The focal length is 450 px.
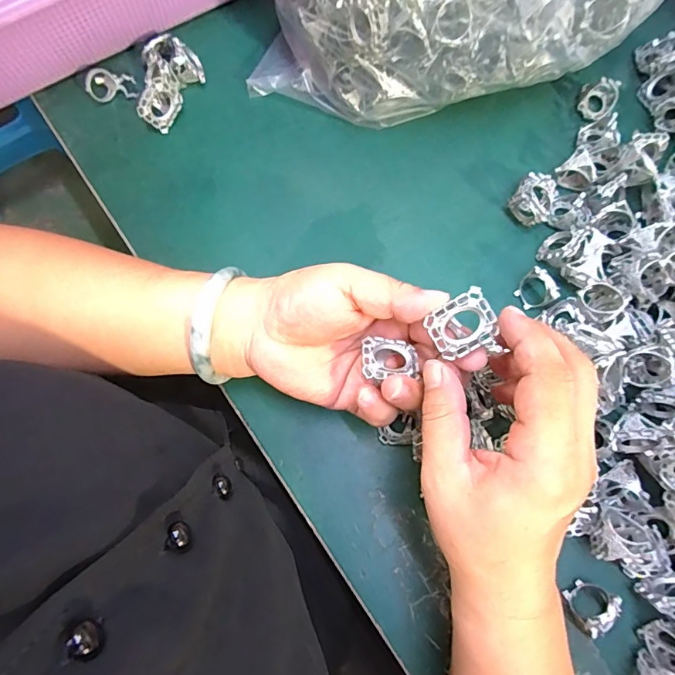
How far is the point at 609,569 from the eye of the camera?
10.50 inches

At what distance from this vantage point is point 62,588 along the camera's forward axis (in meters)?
0.136

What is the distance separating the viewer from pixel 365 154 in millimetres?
343

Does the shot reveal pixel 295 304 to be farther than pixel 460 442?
Yes

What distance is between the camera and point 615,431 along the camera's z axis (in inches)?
10.45

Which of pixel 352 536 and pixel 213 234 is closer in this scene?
pixel 352 536

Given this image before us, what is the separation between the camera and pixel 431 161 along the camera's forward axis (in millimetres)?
340

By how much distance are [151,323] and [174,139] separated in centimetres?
18.2

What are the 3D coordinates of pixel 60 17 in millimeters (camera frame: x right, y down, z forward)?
(-181, -209, 294)

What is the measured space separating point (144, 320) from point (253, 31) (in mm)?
278

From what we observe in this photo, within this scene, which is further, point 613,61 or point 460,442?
point 613,61

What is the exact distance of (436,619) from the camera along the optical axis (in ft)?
0.852

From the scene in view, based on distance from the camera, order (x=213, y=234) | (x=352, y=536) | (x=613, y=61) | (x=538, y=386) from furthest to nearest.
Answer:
(x=613, y=61)
(x=213, y=234)
(x=352, y=536)
(x=538, y=386)

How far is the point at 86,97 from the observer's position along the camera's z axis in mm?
356

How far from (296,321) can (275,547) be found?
0.372 feet

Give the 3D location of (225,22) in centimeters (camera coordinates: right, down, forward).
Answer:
(-9.4, -26.5, 37.9)

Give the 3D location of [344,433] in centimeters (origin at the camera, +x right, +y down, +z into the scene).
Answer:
(0.4, 6.2, 28.9)

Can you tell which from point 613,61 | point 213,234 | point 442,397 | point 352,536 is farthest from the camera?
point 613,61

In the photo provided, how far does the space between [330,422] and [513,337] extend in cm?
13.6

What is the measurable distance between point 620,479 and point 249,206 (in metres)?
0.299

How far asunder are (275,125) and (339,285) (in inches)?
7.67

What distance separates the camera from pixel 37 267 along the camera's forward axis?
0.243 m

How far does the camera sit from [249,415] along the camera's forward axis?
11.46 inches
